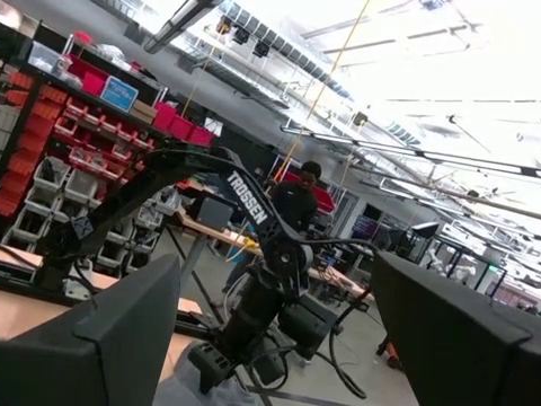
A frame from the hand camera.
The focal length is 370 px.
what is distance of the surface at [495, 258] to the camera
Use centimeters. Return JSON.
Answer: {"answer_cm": 489.2}
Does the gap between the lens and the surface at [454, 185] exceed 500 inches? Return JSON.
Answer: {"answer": false}
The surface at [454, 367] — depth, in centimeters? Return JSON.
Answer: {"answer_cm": 7.3}
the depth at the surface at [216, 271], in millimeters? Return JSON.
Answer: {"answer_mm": 3715}
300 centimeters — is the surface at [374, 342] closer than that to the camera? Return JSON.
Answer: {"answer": false}
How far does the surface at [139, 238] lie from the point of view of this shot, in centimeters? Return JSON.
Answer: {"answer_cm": 228.3}
